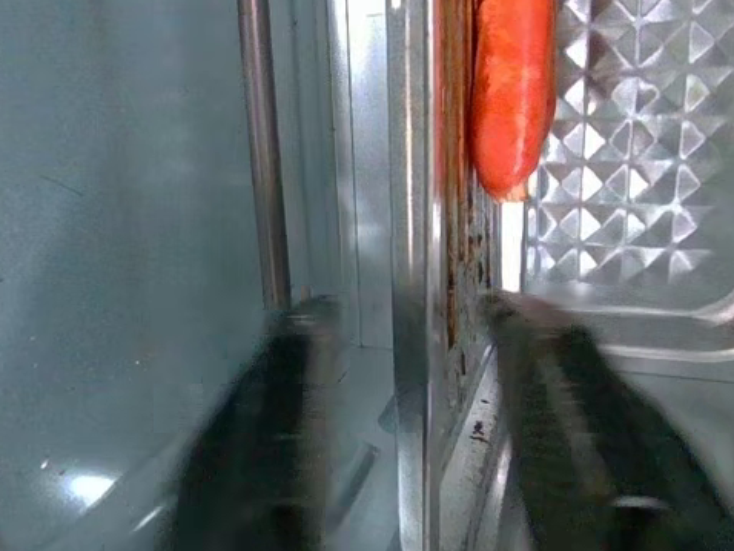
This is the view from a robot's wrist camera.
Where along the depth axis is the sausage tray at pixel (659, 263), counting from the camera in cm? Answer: That's 25.2 centimeters.
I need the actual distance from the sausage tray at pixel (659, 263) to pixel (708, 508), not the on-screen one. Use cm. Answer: I'd say 20.9 centimeters.
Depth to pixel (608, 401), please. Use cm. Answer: Roughly 7.3 centimeters from the viewpoint.
